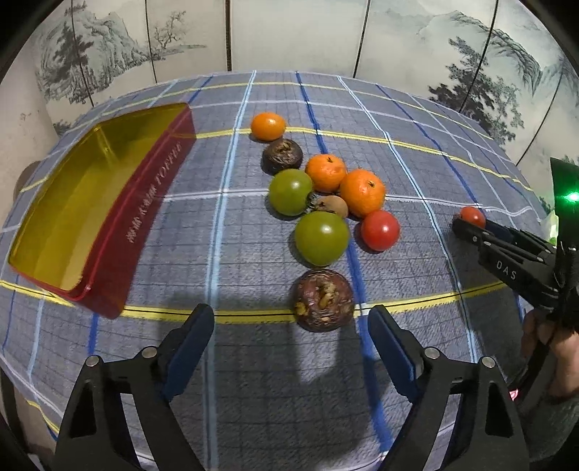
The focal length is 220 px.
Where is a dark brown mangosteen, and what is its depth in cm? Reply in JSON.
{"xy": [323, 299], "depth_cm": 12.0}
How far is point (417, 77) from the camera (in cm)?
58.8
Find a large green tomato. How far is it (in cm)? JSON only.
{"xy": [320, 237], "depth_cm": 13.7}
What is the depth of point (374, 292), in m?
0.150
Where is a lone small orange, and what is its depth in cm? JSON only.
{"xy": [267, 126], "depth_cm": 21.6}
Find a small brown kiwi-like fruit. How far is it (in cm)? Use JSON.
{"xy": [331, 206], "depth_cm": 16.1}
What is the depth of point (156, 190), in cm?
16.7
